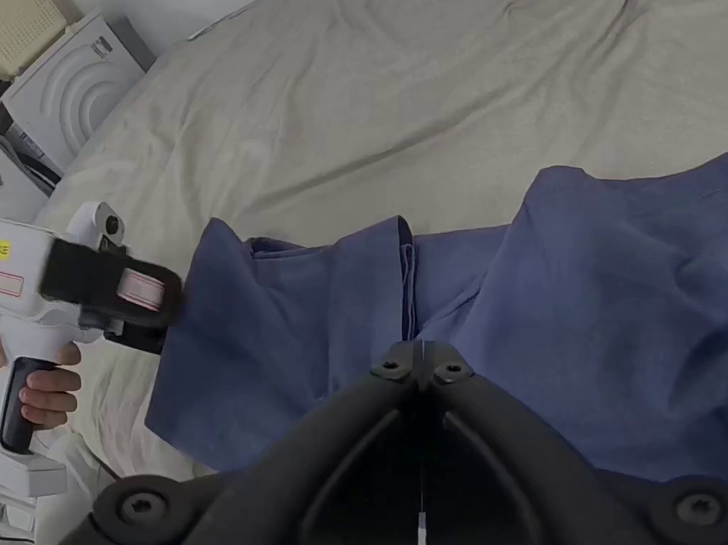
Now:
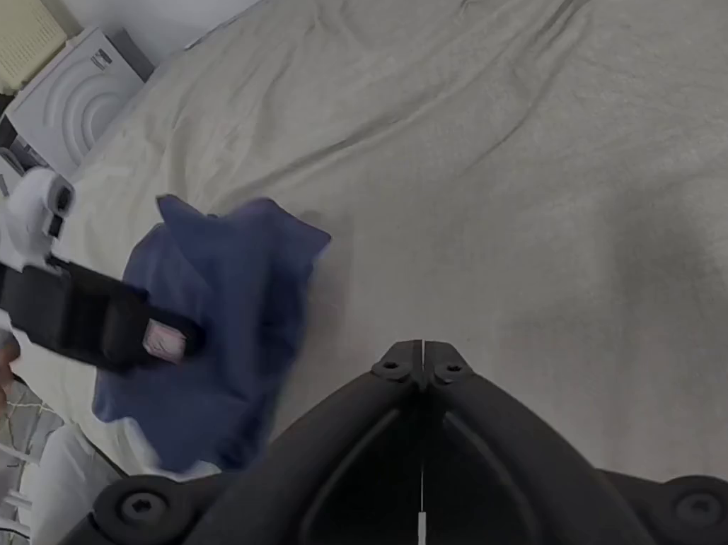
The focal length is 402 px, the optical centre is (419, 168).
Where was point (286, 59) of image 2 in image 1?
[309, 55]
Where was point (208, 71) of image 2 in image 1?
[218, 64]
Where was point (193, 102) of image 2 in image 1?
[204, 95]
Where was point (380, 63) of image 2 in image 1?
[421, 65]
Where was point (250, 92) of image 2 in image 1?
[271, 88]
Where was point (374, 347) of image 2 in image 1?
hidden
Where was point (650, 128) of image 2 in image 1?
[715, 151]
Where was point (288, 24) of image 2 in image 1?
[305, 18]
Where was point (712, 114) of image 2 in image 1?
out of view
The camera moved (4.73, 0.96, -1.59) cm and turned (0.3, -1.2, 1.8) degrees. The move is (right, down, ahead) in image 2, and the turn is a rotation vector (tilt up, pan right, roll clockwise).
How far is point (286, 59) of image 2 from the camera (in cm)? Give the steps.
In image 1: (309, 55)
Lens distortion: too large to triangulate
Depth by eye ~ 56.2 cm
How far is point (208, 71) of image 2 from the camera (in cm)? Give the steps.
In image 1: (218, 64)
Lens distortion: too large to triangulate
Depth by eye ~ 78.6 cm
